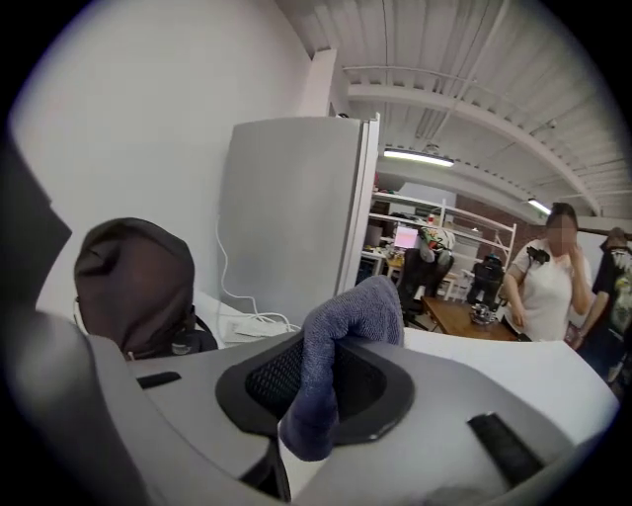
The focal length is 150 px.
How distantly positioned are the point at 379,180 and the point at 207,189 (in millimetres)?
3738

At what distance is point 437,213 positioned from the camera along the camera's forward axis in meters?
2.53

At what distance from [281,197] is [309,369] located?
481 mm

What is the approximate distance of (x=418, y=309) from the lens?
4.745 feet

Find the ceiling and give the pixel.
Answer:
(475, 89)

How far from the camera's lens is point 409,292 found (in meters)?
1.51

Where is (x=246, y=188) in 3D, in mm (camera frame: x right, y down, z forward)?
(-255, -238, 482)

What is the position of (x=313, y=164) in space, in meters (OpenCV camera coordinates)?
(-0.011, -0.285, 0.430)

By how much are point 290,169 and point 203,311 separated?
23.31 inches

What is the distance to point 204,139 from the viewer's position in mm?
427

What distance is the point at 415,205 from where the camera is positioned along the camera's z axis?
2.66 m

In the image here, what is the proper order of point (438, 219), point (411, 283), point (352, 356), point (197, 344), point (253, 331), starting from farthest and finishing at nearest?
point (438, 219), point (411, 283), point (253, 331), point (197, 344), point (352, 356)

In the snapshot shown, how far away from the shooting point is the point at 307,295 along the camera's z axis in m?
0.53

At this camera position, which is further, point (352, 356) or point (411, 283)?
point (411, 283)

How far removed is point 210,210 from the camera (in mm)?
557

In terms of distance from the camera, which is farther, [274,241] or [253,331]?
[274,241]

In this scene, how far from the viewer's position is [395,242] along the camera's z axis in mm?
2376

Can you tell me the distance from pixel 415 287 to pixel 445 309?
741 millimetres
